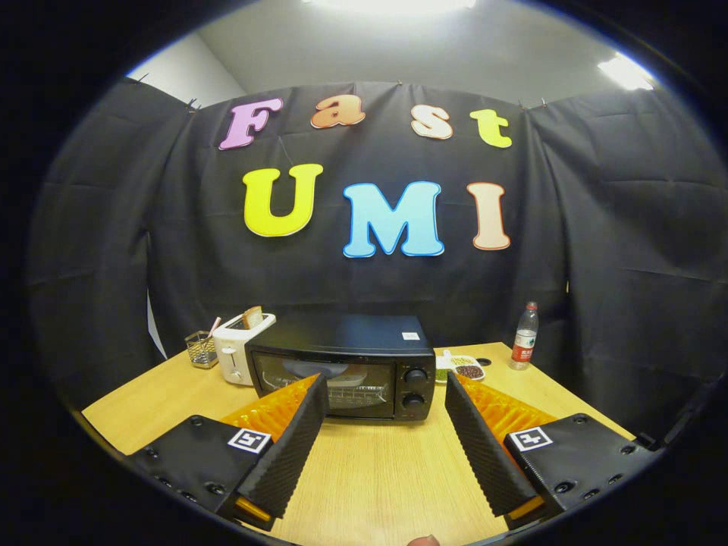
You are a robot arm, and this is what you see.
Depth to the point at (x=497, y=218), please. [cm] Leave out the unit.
81.6
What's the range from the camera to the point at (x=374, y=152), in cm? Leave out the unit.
82.6
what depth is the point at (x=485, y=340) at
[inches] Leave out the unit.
33.5
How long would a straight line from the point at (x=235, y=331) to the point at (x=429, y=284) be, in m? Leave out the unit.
0.646
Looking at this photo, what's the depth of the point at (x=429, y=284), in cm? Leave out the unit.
84.4
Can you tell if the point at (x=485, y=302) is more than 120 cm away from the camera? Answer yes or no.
no
